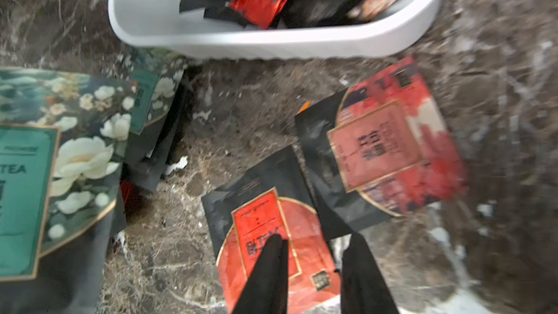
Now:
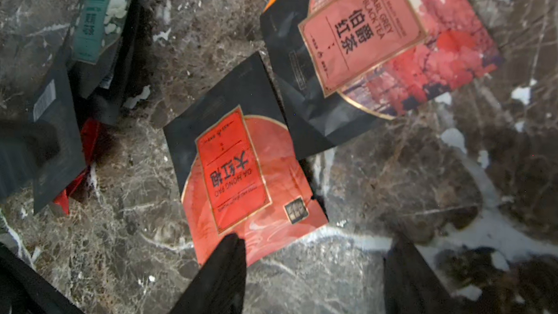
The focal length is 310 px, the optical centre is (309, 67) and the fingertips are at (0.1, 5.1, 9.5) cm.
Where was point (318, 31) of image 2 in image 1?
[344, 140]
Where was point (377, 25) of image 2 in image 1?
[389, 145]
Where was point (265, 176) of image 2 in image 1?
[295, 250]
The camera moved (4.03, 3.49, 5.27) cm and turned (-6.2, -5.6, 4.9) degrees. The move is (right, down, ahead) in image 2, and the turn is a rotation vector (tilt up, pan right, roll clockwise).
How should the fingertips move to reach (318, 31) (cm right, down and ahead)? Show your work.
Match in image 1: (344, 140)
Lens distortion: small, but non-square pixels can throw off triangulation
Depth by eye ~ 14.9 cm
Right of the camera = (x - centre x) * depth / focal length = (318 - 309) * 14.9 / 310 = 0.4 cm
Down from the camera = (y - centre y) * depth / focal length = (31 - 67) * 14.9 / 310 = -1.7 cm
From the fingertips = (right, down, depth) - fingertips = (0.4, -1.7, 14.9) - (0.1, 5.1, 9.5) = (0.3, -6.8, 5.4) cm
Is that point where the fingertips would close? no
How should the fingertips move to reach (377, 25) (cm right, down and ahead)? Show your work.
Match in image 1: (389, 145)
Lens distortion: small, but non-square pixels can throw off triangulation
Depth by eye ~ 13.4 cm
Right of the camera = (x - centre x) * depth / focal length = (377 - 309) * 13.4 / 310 = 2.9 cm
Down from the camera = (y - centre y) * depth / focal length = (25 - 67) * 13.4 / 310 = -1.8 cm
From the fingertips = (right, down, depth) - fingertips = (2.9, -1.8, 13.4) - (0.1, 5.1, 9.5) = (2.8, -6.9, 3.9) cm
Is that point where the fingertips would close? no
